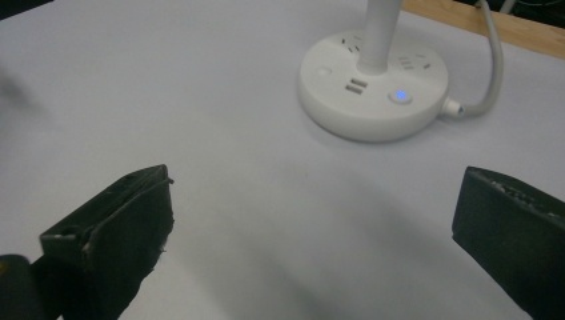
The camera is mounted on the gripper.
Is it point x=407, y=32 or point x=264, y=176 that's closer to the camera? point x=264, y=176
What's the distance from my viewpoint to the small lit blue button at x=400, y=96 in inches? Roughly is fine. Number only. 8
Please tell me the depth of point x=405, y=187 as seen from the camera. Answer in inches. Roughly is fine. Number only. 8
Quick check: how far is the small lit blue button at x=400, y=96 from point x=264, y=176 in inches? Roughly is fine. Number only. 4
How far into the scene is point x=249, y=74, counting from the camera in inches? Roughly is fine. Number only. 11
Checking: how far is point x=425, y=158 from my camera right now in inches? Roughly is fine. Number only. 8
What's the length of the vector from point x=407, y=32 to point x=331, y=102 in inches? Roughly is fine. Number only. 7
